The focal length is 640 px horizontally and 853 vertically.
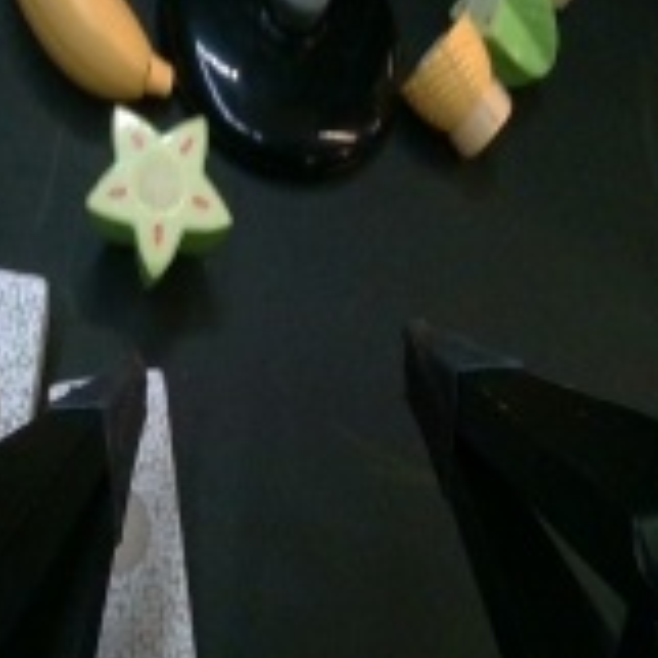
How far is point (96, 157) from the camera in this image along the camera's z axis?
0.22m

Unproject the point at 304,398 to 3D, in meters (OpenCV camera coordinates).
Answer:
(-0.009, 0.018, 0.229)

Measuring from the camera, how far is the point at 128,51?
0.22 metres

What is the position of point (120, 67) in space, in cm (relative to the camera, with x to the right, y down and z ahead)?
(-7.4, -7.0, 21.8)

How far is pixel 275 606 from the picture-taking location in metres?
0.21

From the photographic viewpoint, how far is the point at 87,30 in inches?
8.38

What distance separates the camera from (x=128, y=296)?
0.707 ft

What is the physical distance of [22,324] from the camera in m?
0.18

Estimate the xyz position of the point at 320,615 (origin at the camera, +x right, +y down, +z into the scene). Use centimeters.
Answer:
(-0.3, 6.9, 21.1)

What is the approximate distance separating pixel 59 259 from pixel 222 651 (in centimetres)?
10.9

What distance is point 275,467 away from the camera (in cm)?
21.8

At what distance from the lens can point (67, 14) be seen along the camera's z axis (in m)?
0.21

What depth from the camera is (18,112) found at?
8.64 inches
